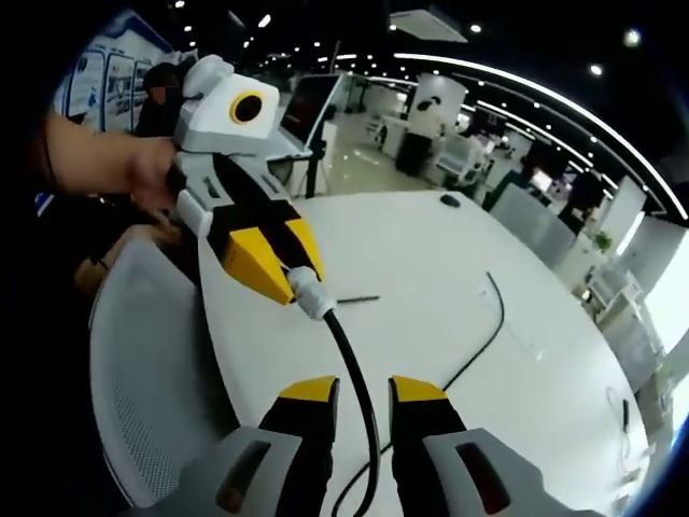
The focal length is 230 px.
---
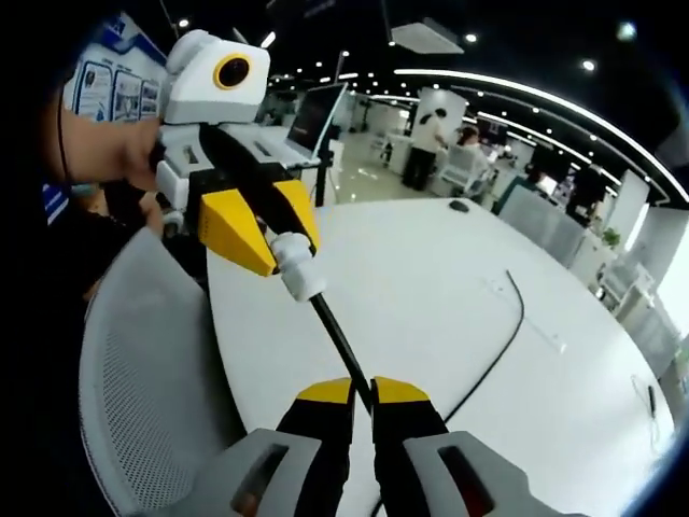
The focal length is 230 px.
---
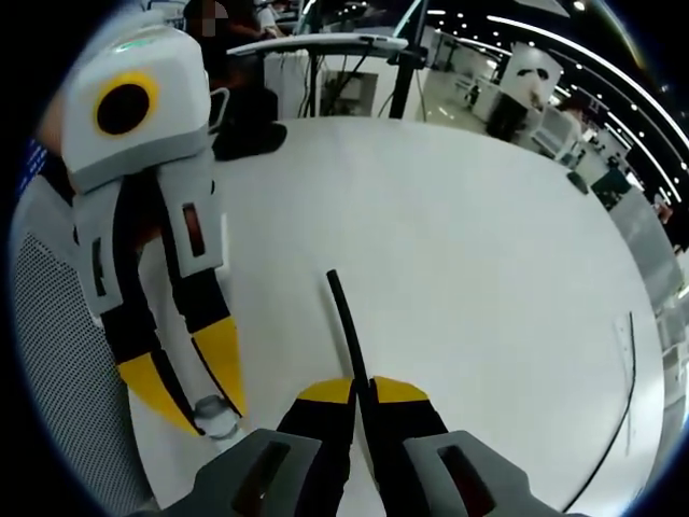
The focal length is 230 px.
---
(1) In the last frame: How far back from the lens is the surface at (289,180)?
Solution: Approx. 21 cm
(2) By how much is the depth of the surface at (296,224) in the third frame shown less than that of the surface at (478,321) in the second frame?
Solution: 22 cm
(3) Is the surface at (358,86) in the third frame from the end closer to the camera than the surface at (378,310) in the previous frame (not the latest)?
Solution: No
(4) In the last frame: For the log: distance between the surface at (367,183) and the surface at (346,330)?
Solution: Approx. 15 cm
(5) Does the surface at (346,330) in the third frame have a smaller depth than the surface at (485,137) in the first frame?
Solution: Yes
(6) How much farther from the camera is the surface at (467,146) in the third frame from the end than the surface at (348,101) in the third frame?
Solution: 56 cm
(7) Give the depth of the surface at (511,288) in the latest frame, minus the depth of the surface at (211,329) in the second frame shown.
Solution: -14 cm
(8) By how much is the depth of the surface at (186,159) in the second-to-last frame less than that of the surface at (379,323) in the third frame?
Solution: 5 cm
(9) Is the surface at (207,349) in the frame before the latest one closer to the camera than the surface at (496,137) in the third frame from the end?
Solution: Yes
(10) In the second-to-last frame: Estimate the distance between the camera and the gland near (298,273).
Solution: Approx. 10 cm
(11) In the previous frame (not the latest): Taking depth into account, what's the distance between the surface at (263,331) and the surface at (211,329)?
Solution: Approx. 10 cm
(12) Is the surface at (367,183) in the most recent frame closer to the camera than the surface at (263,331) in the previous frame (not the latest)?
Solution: Yes
